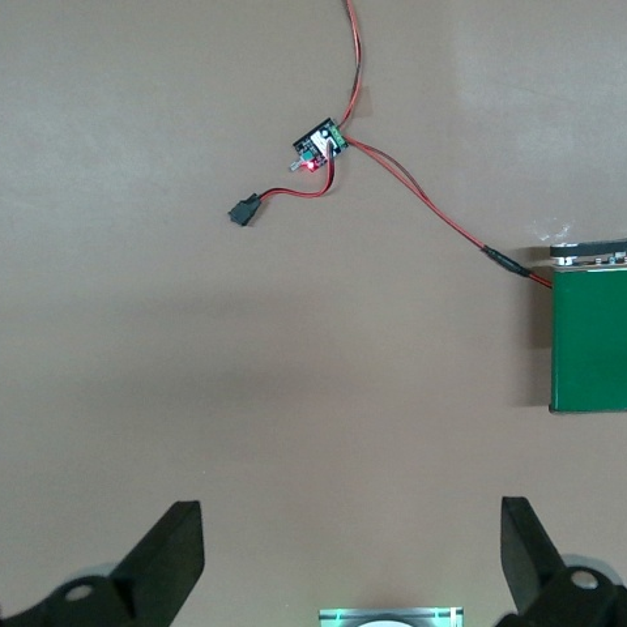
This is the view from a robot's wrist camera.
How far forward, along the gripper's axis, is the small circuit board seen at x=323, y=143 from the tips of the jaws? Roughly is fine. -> For the fingertips to be even with the small circuit board seen at x=323, y=143, the arm must advance 15 inches.
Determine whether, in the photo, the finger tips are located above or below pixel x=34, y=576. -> In the photo, the finger tips are above pixel x=34, y=576.
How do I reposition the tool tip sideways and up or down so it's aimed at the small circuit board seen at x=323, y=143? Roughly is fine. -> Centering the claw on the small circuit board seen at x=323, y=143 means moving it 2 inches left and 8 inches up.
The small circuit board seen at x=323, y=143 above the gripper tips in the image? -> Yes.
